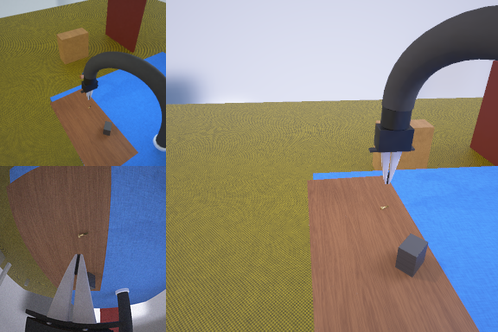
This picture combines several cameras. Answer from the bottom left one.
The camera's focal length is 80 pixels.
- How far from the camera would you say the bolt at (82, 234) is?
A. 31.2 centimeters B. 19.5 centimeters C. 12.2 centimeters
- B
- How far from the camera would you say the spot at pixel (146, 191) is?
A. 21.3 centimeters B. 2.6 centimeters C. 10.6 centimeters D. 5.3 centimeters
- C
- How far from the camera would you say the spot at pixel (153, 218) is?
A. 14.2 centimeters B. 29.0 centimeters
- A
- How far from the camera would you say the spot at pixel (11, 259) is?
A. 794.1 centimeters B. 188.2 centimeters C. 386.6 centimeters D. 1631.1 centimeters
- B
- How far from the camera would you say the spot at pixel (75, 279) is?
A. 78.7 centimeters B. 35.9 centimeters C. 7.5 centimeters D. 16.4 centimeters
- B
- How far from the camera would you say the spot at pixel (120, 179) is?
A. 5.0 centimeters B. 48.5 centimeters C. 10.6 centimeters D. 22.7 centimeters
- C
